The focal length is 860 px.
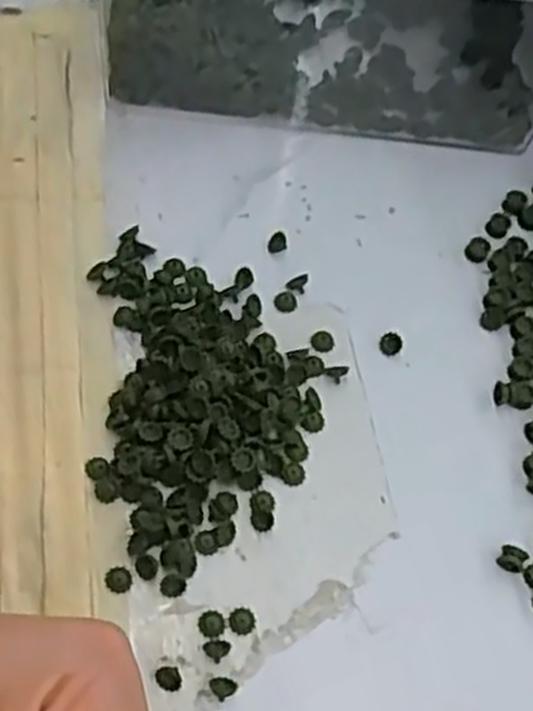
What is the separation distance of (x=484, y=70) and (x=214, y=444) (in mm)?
208

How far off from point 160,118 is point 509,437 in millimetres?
183

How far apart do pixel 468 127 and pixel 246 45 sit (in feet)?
0.31

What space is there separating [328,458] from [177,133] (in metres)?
0.15

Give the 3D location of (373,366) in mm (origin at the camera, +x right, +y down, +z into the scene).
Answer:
(38, 4, 314)

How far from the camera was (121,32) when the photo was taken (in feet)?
1.07

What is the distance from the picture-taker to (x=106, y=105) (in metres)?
0.35

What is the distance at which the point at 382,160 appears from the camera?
0.36 meters

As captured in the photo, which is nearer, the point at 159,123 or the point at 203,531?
the point at 203,531

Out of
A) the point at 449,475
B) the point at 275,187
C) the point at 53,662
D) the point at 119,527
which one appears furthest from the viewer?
the point at 275,187

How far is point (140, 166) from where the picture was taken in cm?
34.2

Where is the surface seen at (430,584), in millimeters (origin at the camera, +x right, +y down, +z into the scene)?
(52, 73, 277)

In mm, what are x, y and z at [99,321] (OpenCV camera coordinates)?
(-60, -12, 306)

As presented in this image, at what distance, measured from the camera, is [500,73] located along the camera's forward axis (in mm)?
380

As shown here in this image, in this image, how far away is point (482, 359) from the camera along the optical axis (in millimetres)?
320

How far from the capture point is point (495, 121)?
1.196 feet

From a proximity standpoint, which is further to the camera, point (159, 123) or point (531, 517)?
point (159, 123)

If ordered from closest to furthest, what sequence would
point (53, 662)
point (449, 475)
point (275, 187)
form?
point (53, 662) < point (449, 475) < point (275, 187)

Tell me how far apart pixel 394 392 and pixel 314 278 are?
0.171 feet

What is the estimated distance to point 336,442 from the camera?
29.8cm

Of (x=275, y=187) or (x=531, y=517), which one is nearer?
(x=531, y=517)

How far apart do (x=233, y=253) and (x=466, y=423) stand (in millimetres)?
103

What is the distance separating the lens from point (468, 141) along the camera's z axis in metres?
0.36
